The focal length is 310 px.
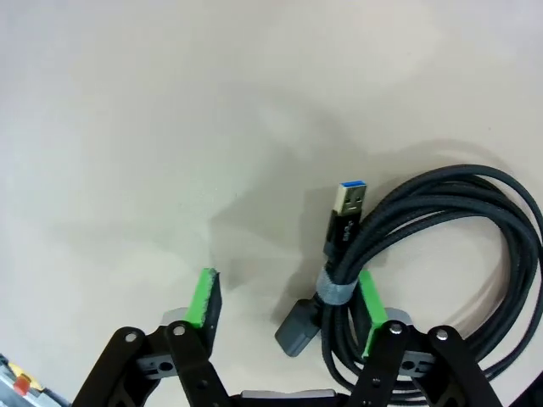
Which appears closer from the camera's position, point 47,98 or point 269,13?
point 269,13

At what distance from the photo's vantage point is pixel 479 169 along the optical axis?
0.114 metres

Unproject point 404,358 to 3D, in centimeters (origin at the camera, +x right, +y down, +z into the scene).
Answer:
(4.9, 5.5, 9.9)

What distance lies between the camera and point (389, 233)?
0.127 metres

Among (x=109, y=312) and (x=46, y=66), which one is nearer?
(x=46, y=66)

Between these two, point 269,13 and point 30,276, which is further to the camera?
point 30,276

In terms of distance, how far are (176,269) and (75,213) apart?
0.072m

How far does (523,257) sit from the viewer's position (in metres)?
0.125

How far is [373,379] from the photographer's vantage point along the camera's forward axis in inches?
3.32

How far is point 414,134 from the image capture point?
0.402ft

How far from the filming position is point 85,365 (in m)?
0.216

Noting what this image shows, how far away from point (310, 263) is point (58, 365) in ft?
0.922

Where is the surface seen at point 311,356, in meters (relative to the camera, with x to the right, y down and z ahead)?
(0.023, 0.089, 0.173)

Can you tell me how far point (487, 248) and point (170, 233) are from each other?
0.169 meters

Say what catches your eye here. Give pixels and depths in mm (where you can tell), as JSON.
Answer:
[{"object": "coiled black cable", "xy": [440, 247]}, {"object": "tan table", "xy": [126, 126], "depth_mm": 136}]

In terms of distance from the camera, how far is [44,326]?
0.208 meters

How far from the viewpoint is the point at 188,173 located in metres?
0.141

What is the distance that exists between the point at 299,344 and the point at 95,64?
0.589ft
